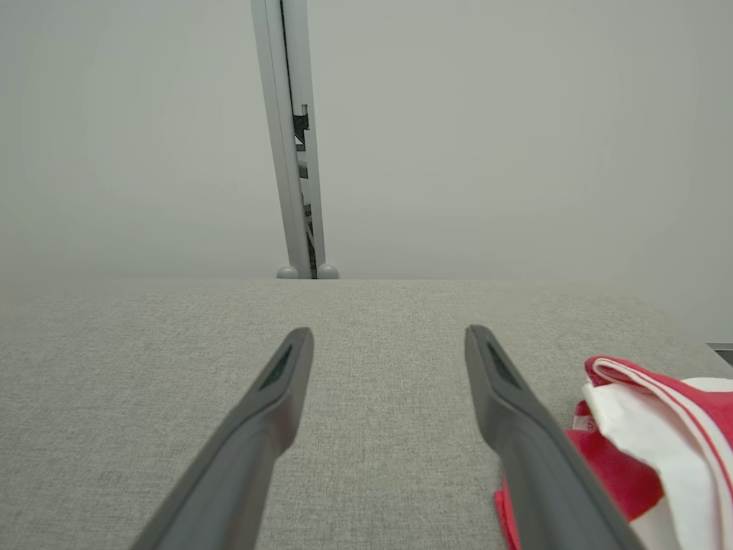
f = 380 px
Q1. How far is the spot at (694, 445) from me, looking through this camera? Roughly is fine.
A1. 14 centimeters

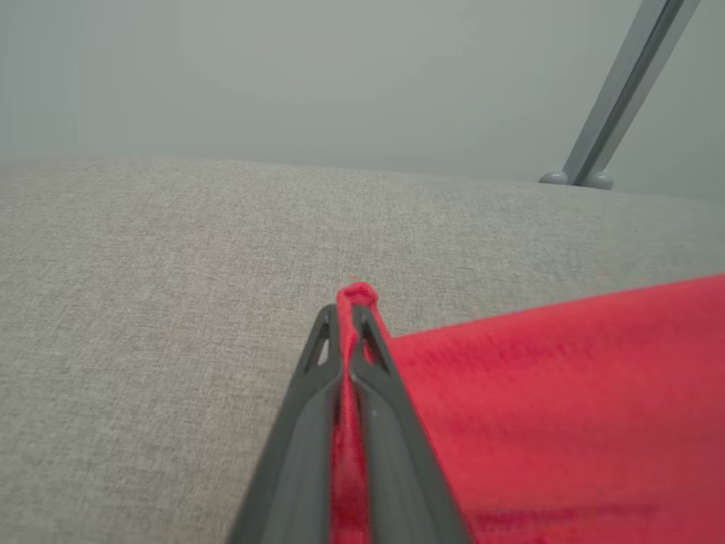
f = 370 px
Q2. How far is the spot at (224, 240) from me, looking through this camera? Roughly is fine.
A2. 20 centimeters

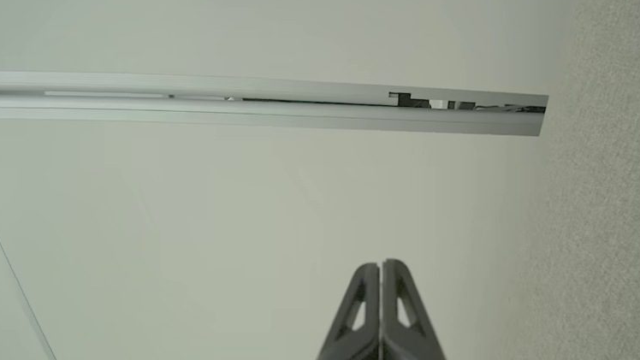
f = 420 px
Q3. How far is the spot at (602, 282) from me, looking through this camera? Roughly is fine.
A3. 24 centimeters

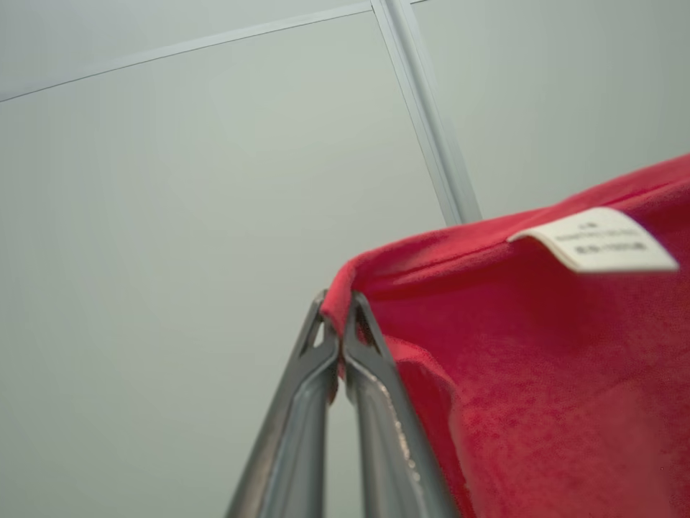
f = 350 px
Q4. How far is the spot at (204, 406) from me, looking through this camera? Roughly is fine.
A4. 54 centimeters

